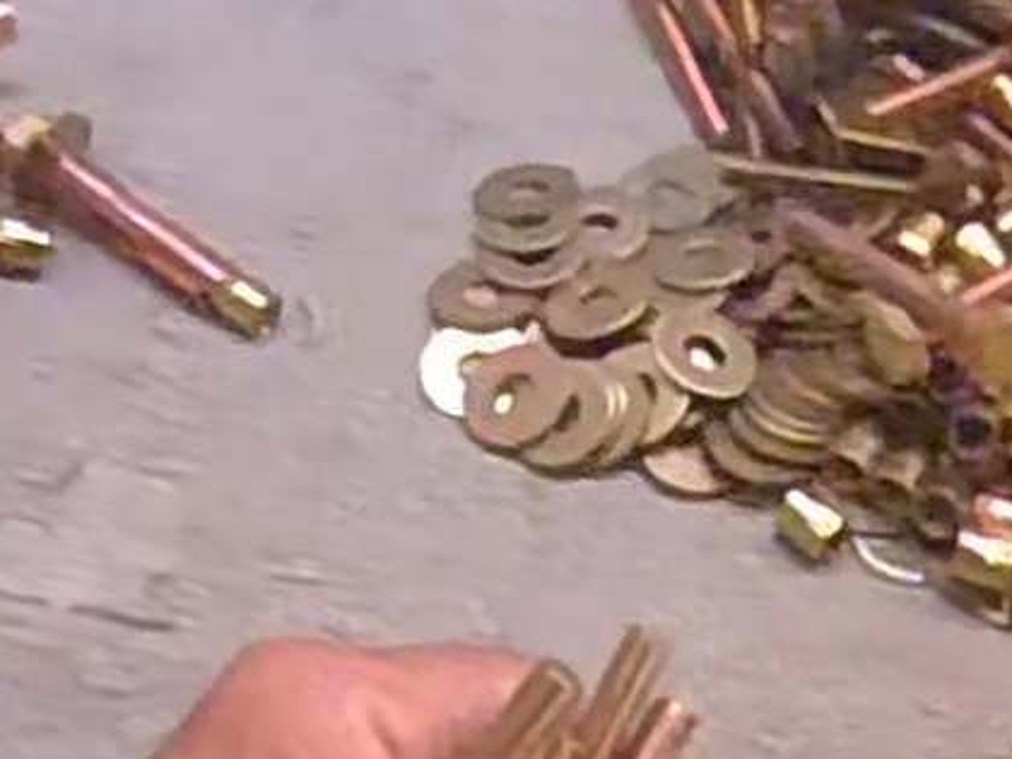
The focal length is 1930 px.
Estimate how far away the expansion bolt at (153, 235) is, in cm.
37.6
